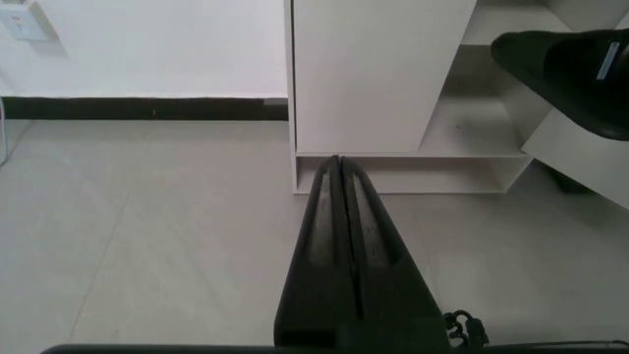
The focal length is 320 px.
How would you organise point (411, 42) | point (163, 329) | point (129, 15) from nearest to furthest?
1. point (411, 42)
2. point (163, 329)
3. point (129, 15)

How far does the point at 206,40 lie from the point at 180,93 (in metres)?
0.139

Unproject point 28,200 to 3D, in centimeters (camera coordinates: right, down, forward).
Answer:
(-53.4, 3.7, 59.4)

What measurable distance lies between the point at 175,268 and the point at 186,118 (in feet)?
1.157

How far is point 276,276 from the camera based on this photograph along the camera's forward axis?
52.2 centimetres

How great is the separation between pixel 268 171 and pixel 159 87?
11.55 inches

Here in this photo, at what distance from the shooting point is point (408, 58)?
0.404 metres

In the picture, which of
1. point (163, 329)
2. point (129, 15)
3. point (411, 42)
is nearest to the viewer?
point (411, 42)

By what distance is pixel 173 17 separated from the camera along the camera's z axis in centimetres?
57.0

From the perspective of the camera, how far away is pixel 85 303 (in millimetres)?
487

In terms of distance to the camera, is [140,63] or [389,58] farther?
[140,63]

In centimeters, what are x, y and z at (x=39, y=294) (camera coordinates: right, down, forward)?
(-42.6, 17.8, 49.3)

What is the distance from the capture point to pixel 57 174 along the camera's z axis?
24.78 inches

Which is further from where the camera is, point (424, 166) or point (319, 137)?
point (424, 166)

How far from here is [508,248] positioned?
1.858 feet

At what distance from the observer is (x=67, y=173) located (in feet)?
2.072

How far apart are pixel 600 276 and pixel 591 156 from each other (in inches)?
9.02

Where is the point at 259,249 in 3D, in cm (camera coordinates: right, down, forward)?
(-9.1, 11.8, 54.9)

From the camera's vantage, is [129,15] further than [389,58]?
Yes

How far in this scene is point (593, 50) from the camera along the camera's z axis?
274 mm

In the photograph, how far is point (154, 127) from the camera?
0.707m

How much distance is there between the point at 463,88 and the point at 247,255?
0.514m

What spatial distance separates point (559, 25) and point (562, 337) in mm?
466
